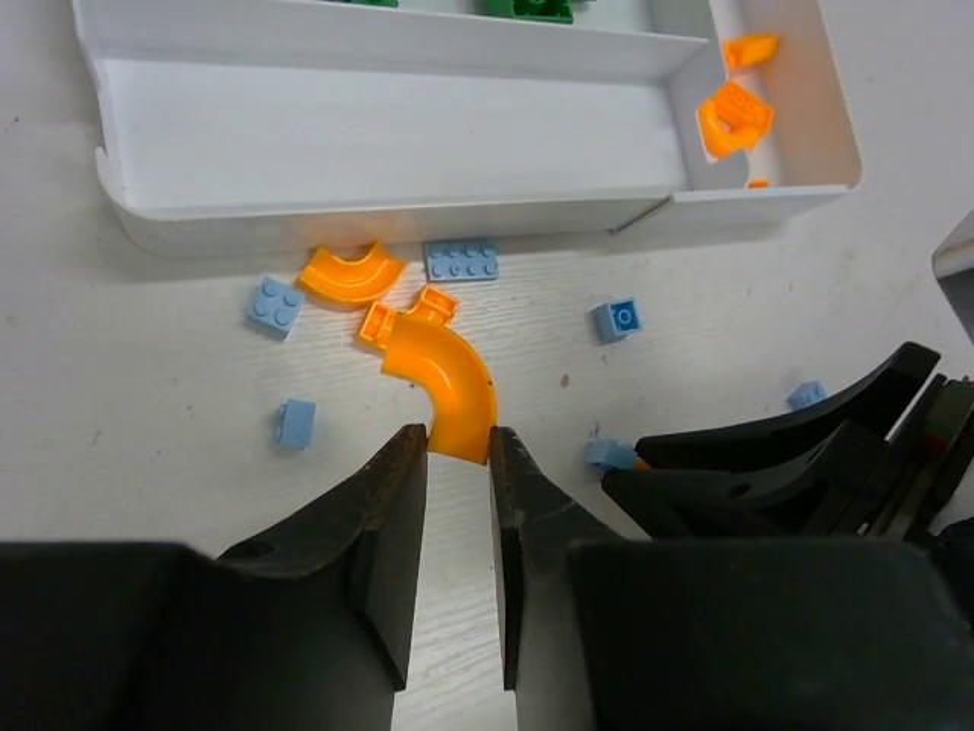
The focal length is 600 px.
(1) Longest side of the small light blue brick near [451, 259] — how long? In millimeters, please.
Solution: 31 mm.
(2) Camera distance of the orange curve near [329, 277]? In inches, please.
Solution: 9.0 in.
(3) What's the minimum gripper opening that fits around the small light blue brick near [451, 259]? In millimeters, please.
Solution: 17 mm.
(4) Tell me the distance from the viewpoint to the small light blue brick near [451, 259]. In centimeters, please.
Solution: 25.1 cm.
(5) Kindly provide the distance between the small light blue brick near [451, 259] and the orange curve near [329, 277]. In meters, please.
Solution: 0.052 m.
